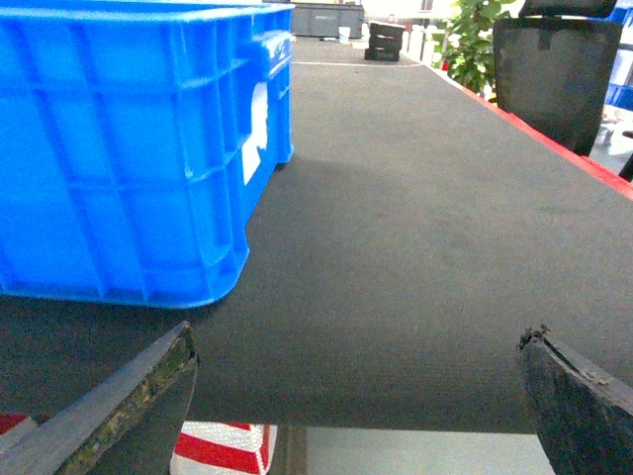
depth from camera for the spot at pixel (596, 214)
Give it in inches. 17.1 inches.
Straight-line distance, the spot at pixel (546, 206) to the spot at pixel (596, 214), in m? 0.052 meters.
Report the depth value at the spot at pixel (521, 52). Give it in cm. 152.3 centimeters.
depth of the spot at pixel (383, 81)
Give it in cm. 116.4 centimeters.
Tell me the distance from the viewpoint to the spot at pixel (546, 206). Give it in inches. 17.6 inches.
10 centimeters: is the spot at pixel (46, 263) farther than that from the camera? Yes.
